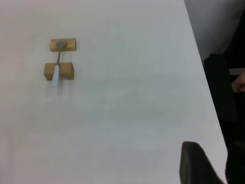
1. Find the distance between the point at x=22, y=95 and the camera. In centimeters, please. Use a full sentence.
The depth of the point at x=22, y=95 is 52.1 cm.
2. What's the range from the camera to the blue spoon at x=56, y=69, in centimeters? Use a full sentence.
The z-distance from the camera to the blue spoon at x=56, y=69 is 50.9 cm.
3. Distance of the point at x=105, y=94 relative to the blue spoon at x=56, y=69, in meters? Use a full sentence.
From the blue spoon at x=56, y=69 to the point at x=105, y=94 it is 0.120 m.
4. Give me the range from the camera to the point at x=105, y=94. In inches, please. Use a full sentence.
The camera is separated from the point at x=105, y=94 by 20.9 in.
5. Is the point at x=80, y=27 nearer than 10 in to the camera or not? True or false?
False
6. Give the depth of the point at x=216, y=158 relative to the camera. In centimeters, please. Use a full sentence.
The distance between the lens and the point at x=216, y=158 is 47.3 cm.
